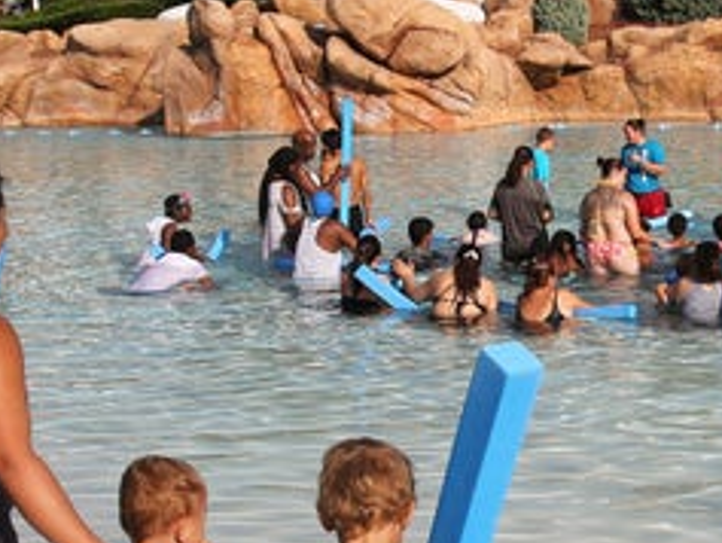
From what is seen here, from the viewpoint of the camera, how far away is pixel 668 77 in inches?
1426

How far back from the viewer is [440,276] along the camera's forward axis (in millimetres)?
11350

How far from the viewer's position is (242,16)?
33.1 meters

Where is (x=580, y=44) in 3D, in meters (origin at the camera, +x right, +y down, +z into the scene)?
(5.56, -5.75, 39.96)

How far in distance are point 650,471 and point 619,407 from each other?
1.35 meters

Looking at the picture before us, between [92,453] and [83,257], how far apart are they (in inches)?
292

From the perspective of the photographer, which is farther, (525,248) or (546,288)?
(525,248)

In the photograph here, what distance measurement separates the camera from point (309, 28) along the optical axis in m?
33.2

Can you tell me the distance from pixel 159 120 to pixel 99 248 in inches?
782

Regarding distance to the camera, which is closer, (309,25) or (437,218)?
(437,218)

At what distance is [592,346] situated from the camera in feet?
33.0

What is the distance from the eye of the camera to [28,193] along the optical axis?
68.8ft

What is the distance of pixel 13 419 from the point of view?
3019mm

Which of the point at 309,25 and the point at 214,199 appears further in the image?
the point at 309,25

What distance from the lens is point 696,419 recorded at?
793 centimetres

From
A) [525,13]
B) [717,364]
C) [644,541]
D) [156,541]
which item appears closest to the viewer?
[156,541]

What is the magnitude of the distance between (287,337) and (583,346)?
200 cm

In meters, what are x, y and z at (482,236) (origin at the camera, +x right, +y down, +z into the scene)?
(1.02, -0.29, 13.20)

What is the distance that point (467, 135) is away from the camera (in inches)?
1205

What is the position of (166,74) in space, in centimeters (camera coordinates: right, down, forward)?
(-388, -393, 3246)

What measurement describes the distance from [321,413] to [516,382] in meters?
5.89

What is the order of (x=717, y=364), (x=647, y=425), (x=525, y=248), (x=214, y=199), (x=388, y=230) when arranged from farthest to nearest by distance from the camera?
1. (x=214, y=199)
2. (x=388, y=230)
3. (x=525, y=248)
4. (x=717, y=364)
5. (x=647, y=425)

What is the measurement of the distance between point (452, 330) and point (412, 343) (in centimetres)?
54
